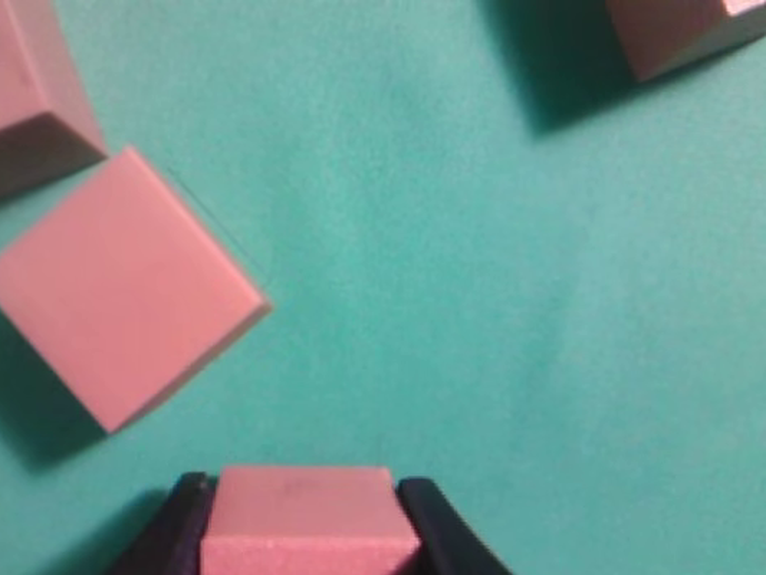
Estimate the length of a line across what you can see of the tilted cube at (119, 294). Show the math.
Physical span ~ 3.0 cm
Opposite edges: (43, 360), (200, 225)
Span in the image = sqrt((200 - 43)**2 + (360 - 225)**2) = 207 px
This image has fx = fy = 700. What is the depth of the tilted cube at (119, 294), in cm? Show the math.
Distance = focal length * physical span / span in the image = 700 * 3.0 / 207 = 10.1 cm
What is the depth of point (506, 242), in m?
0.132
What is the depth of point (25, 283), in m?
0.103
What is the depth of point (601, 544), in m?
0.131
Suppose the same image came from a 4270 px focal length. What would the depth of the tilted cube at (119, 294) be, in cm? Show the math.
Distance = focal length * physical span / span in the image = 4270 * 3.0 / 207 = 61.9 cm
